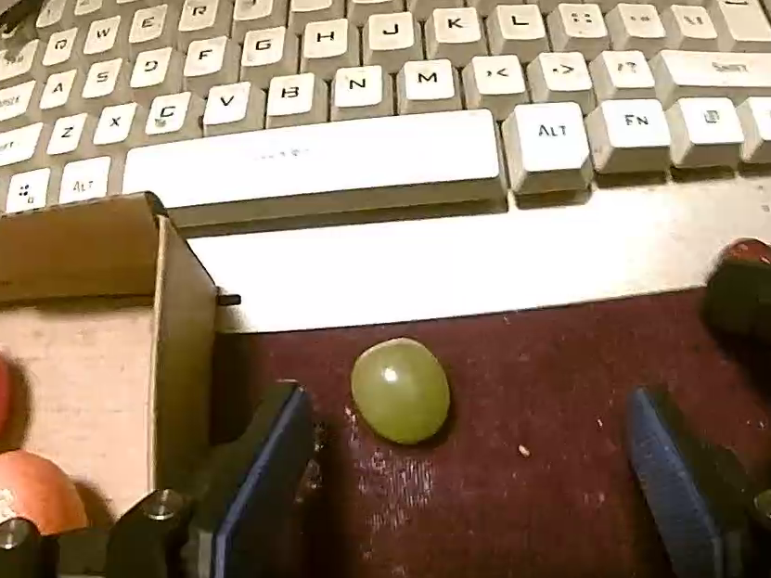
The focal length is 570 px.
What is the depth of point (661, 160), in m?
0.149
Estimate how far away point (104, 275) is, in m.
0.123
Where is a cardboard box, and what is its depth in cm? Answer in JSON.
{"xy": [179, 300], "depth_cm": 11.1}
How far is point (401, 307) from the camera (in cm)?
14.4
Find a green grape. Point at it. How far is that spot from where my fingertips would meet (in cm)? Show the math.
Where the fingertips would meet: at (470, 389), depth ≈ 13.1 cm
Green grape: at (400, 391), depth ≈ 11.8 cm
Ahead = object depth − fingertip depth = 11.8 − 13.1 = -1.3 cm
Right of the fingertips ≈ -1.5 cm
Down from the fingertips ≈ -0.3 cm
Distance = √(ahead² + right² + down²) = √((-1.3)² + (-1.5)² + (-0.3)²) = 2.0 cm
